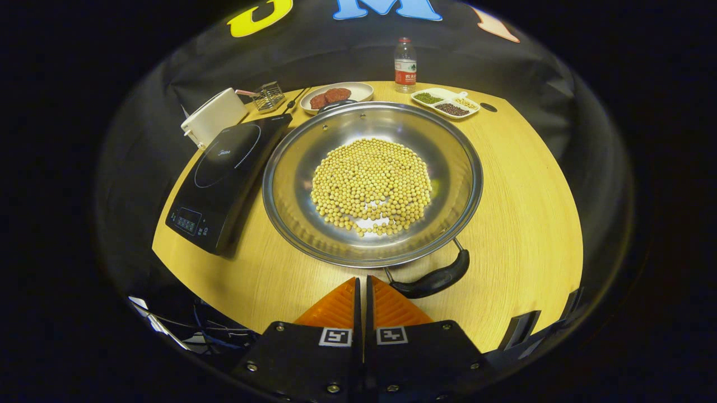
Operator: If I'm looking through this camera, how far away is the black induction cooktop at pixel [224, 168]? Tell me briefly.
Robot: 26.7 cm from the camera.
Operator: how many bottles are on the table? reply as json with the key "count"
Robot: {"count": 1}
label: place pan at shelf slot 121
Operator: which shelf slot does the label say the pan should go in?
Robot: shelf slot 121
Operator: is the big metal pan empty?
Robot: no, it has a lot of yellowish beans in it.
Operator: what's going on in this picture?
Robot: a gripper with orange fingers faces a wooden table holding a big metal pan of yellowish beans, a black cooktop, a bottle and some dishes of food.
